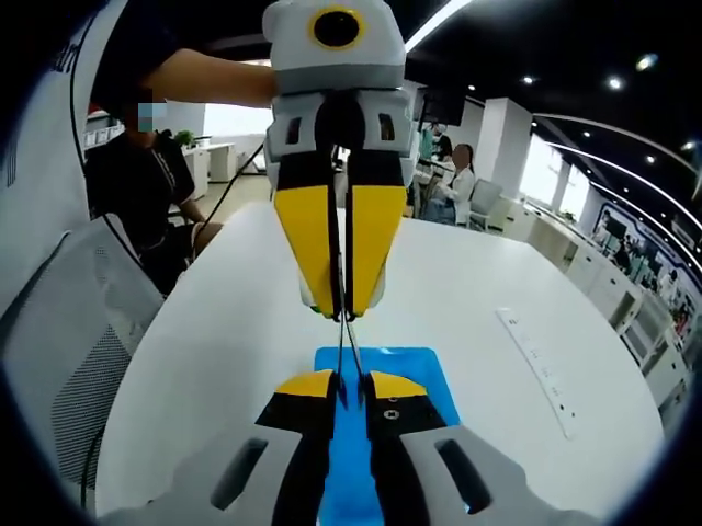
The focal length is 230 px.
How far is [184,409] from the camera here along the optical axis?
0.154 m

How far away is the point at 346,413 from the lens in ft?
0.648

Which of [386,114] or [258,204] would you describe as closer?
[386,114]

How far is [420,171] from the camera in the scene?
2074mm

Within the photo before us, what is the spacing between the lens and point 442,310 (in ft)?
1.194

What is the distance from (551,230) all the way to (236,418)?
131.87 inches

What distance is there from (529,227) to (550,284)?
2554 millimetres

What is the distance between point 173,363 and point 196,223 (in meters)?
0.870

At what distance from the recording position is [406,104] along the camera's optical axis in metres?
0.105

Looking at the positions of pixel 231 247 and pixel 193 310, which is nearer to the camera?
pixel 193 310

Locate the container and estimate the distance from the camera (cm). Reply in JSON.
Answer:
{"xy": [417, 367], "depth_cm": 22.8}

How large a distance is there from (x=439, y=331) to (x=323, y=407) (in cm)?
28.8

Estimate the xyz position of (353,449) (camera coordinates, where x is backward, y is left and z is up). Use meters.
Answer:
(-0.164, -0.001, -0.165)

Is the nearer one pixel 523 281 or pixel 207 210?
pixel 523 281

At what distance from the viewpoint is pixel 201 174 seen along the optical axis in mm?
2643

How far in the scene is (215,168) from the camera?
128.47 inches

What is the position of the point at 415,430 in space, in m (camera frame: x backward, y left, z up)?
(-0.060, -0.020, -0.052)

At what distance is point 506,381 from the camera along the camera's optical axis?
0.245 meters

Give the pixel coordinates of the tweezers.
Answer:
(342,353)
